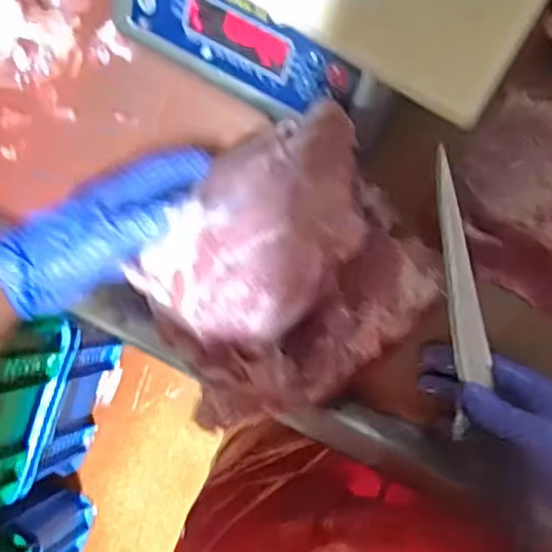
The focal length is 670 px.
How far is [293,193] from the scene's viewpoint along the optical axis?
42.9 cm

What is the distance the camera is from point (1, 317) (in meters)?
0.415

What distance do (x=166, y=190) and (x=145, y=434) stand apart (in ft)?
3.468

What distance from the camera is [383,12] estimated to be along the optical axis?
395mm

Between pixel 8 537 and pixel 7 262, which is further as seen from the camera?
pixel 8 537

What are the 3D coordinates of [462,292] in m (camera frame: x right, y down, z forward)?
(0.124, 0.011, 0.436)

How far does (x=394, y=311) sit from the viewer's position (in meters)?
0.479

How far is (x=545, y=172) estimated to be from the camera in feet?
1.525

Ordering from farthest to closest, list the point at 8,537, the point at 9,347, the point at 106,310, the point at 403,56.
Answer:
the point at 8,537 > the point at 9,347 > the point at 106,310 > the point at 403,56

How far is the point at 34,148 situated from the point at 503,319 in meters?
0.420

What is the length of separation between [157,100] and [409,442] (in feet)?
1.123

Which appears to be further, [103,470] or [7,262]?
[103,470]

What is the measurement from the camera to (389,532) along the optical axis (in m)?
0.436

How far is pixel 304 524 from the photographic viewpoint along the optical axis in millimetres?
508

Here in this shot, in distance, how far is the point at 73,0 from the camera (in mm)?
577

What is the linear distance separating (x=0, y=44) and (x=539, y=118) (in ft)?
1.418

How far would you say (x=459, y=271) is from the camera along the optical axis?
433mm

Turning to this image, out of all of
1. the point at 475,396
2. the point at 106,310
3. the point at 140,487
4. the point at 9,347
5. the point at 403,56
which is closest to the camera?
the point at 403,56

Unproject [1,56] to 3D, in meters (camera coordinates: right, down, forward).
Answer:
(-0.223, -0.179, 0.588)

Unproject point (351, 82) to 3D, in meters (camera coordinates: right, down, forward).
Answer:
(0.054, -0.136, 0.480)

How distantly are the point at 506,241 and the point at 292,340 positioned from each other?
6.66 inches

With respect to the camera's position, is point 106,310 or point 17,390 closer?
point 106,310

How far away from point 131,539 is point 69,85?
1.079 metres
